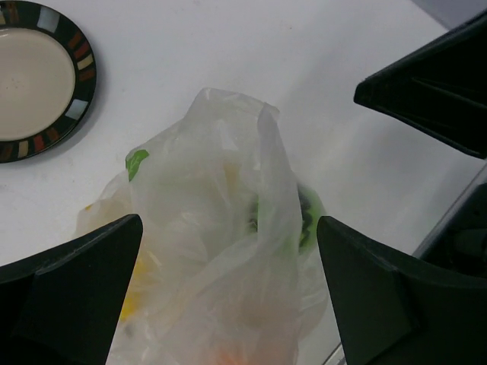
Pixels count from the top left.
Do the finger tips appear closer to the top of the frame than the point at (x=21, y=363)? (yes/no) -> yes
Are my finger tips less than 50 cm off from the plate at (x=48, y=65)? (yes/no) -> yes
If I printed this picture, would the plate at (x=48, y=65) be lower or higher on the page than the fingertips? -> higher
